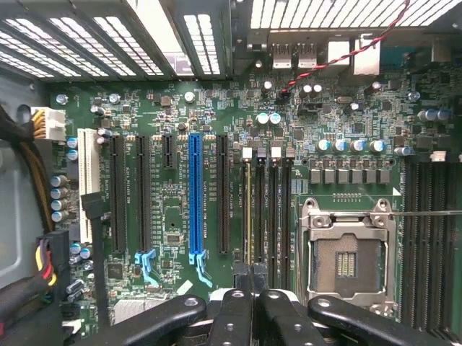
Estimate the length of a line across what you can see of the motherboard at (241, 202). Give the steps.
Real span ≈ 30.6 cm
Opposite edges: (56, 207), (454, 197)
Apparent span = √((454 − 56)² + (207 − 197)²) = 398 px
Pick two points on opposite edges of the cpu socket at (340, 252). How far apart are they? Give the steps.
Real span ≈ 7.2 cm
Opposite edges: (302, 252), (394, 253)
Apparent span = √((394 − 302)² + (253 − 252)²) = 92 px
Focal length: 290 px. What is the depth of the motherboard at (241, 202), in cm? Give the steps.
Distance from the camera = focal length × real span / apparent span = 290 × 30.6 / 398 = 22.3 cm
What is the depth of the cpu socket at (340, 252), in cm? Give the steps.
Distance from the camera = focal length × real span / apparent span = 290 × 7.2 / 92 = 22.7 cm
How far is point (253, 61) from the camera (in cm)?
20.9
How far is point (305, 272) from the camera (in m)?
0.219
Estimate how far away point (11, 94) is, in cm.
19.3
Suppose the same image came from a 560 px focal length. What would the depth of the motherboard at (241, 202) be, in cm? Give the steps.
Distance from the camera = focal length × real span / apparent span = 560 × 30.6 / 398 = 43.1 cm
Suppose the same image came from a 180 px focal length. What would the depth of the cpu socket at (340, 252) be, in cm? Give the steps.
Distance from the camera = focal length × real span / apparent span = 180 × 7.2 / 92 = 14.1 cm
